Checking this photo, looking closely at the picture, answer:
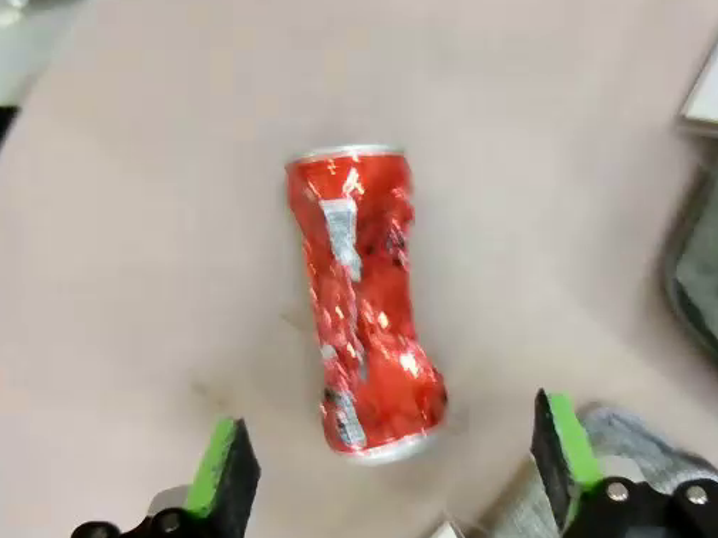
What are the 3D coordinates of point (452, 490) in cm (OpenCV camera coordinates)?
(5.0, 11.8, 25.4)

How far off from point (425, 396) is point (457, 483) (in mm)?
80

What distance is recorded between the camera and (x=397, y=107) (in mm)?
240

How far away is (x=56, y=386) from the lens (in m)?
0.249

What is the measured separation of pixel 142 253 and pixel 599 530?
9.07 inches

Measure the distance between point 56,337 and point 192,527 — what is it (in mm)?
198

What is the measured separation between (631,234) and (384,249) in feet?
0.455

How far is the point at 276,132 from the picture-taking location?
240 mm

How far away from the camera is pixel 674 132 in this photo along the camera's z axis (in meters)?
0.241

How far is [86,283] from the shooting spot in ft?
0.802

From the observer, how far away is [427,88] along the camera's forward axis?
23.9cm

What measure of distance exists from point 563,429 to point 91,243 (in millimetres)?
233

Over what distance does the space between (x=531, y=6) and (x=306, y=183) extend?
15.8 cm

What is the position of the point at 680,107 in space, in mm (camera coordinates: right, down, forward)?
(179, -93, 240)

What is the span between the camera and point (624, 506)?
9.1cm

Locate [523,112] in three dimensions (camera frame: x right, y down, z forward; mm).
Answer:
(82, -78, 240)

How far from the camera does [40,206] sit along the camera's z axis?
0.790ft

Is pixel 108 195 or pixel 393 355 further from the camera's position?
pixel 108 195

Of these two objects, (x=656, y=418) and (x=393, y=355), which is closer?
(x=393, y=355)

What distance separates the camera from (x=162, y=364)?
0.248m

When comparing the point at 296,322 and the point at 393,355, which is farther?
the point at 296,322
